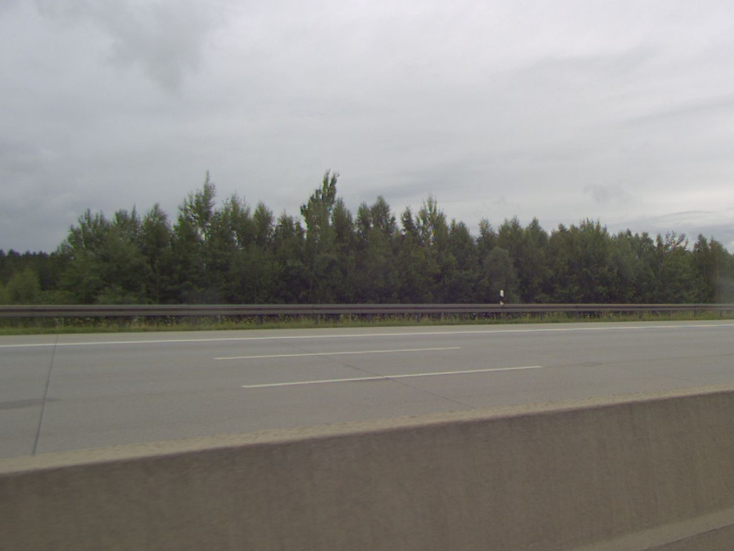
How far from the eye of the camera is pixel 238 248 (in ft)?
179

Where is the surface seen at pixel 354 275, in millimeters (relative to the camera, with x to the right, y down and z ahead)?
(-1041, -12, 57039)

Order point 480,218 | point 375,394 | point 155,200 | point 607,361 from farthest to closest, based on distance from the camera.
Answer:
point 480,218
point 155,200
point 607,361
point 375,394

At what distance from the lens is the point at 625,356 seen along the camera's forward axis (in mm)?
13075

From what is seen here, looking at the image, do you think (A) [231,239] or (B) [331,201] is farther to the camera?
(B) [331,201]

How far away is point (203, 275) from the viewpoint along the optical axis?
5352 centimetres

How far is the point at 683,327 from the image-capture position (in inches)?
823

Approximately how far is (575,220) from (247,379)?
6718 cm

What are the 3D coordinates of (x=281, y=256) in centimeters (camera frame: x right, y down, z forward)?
(-741, -164, 5629)

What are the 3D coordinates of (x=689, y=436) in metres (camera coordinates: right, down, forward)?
(1.70, 0.82, 3.08)

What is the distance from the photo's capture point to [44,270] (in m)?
53.9

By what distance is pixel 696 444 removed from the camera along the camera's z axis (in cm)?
305

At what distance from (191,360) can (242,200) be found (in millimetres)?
48361

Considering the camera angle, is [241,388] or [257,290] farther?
[257,290]

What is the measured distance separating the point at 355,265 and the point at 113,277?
2102 cm

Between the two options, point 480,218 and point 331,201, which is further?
point 480,218

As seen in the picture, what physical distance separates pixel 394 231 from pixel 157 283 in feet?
98.2

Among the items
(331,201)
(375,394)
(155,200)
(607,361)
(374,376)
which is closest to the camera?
(375,394)

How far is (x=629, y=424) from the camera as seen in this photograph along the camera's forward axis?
2.90 m

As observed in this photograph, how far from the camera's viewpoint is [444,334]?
17.6 m

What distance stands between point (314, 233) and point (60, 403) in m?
48.5

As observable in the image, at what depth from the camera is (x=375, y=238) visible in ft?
195

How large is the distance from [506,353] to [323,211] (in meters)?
45.2
